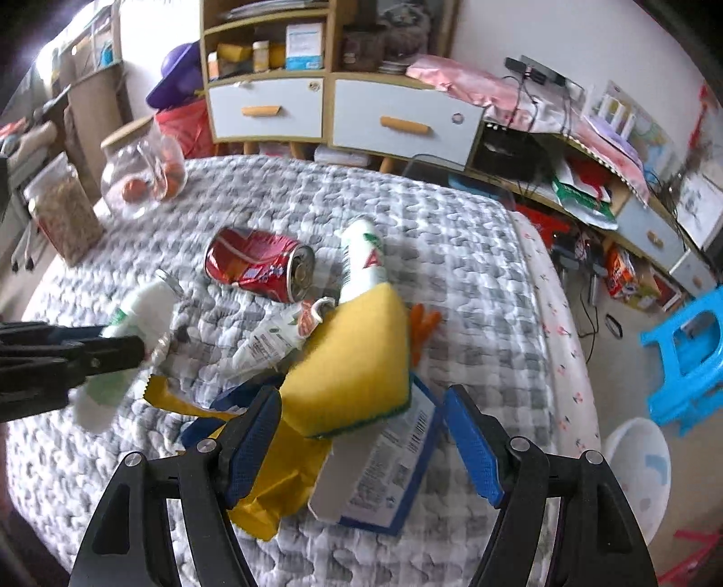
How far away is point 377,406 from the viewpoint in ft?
0.382

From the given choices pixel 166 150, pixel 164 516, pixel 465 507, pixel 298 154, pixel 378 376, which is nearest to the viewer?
pixel 164 516

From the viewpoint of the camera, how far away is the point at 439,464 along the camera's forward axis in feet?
0.544

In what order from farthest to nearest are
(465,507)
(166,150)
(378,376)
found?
(166,150) > (465,507) > (378,376)

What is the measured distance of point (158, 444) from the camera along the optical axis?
0.147 meters

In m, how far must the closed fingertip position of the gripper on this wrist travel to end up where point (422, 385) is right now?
0.048

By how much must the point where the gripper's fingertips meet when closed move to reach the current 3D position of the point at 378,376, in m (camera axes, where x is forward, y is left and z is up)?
(-0.012, -0.005, 0.011)

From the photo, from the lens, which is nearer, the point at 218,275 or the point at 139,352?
the point at 139,352

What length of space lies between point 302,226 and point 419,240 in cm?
12.4

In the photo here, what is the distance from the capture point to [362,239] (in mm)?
225

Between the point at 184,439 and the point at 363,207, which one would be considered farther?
the point at 363,207

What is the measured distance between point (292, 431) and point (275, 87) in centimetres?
79.1

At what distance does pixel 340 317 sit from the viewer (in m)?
0.166

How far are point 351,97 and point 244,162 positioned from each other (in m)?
0.391

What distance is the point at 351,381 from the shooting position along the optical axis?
0.392 feet

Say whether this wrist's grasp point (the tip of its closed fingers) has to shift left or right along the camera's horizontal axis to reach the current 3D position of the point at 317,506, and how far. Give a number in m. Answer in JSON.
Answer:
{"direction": "left", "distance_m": 0.023}

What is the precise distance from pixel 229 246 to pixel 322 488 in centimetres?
18.9

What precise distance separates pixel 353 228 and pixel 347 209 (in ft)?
0.261

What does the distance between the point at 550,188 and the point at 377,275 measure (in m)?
0.806

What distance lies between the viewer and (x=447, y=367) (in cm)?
20.6

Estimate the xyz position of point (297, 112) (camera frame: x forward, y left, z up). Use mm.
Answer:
(581, 176, 549)

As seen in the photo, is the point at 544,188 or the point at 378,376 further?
the point at 544,188

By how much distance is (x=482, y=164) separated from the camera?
0.620 m

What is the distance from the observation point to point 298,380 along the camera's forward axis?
0.133 metres

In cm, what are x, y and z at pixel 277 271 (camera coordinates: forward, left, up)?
(19.2, 6.1, 3.3)

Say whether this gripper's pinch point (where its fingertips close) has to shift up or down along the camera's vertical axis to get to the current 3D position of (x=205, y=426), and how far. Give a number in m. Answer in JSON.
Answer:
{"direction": "down", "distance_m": 0.031}

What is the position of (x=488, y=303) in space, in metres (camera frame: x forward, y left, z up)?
(0.243, -0.118, 0.013)
